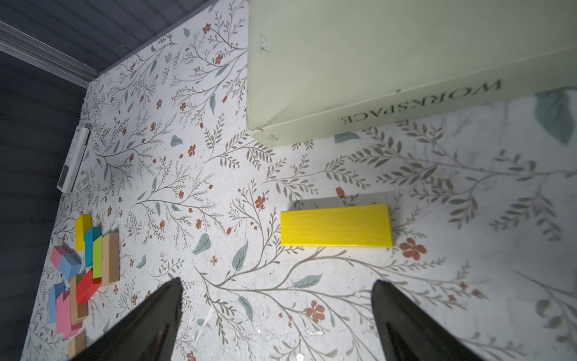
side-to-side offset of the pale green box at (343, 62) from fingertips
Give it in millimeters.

Close to 48 millimeters to the right.

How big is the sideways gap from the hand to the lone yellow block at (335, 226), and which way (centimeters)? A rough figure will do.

My estimate is 4 centimeters to the right.

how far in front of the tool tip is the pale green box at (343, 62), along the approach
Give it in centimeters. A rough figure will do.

About 11 centimeters, forward only.

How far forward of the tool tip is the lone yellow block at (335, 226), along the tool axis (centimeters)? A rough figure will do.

Close to 7 centimeters.

